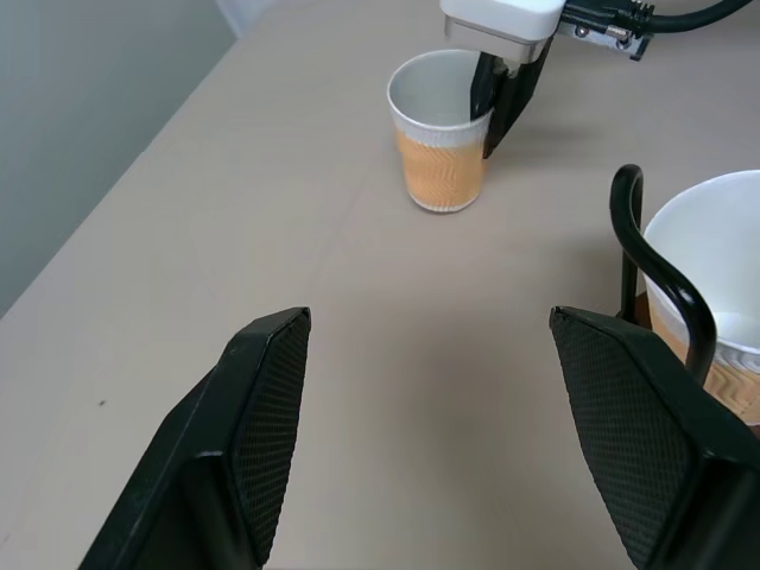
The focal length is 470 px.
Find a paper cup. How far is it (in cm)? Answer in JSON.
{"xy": [429, 89], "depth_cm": 32.3}
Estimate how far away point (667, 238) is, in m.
0.196
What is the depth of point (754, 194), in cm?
18.3
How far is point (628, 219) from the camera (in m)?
0.148
